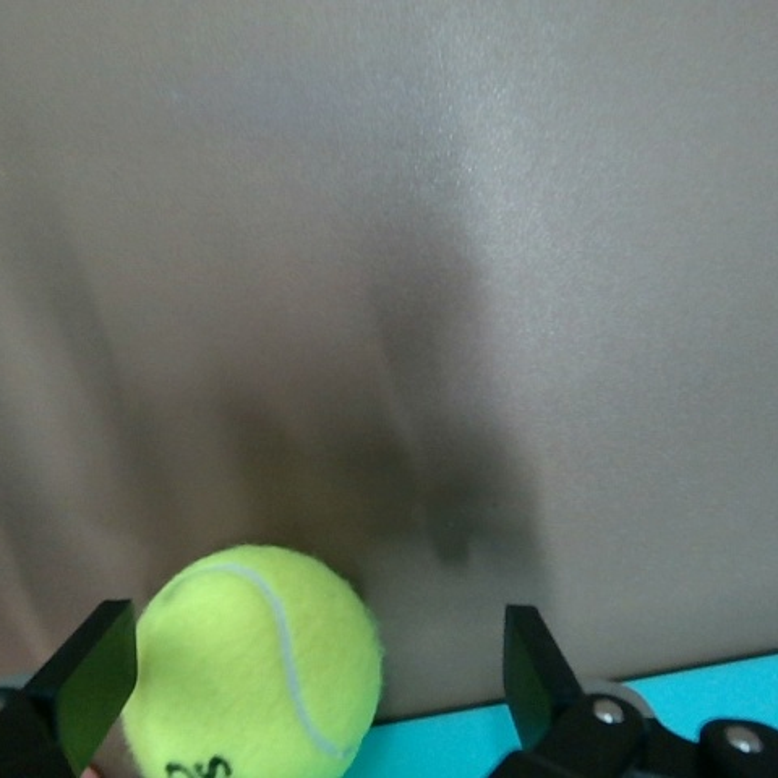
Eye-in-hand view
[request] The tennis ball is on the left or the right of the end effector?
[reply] I'm going with left.
